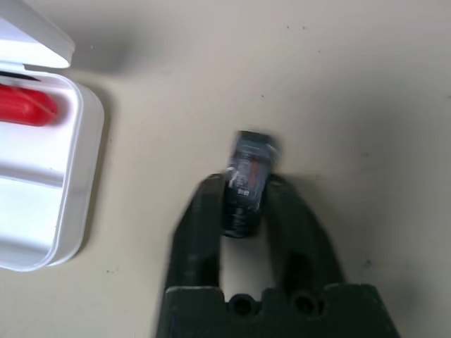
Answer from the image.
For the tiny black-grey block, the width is 0.016 m.
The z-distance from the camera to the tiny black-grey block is 0.112 m.
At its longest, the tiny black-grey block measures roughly 0.044 m.
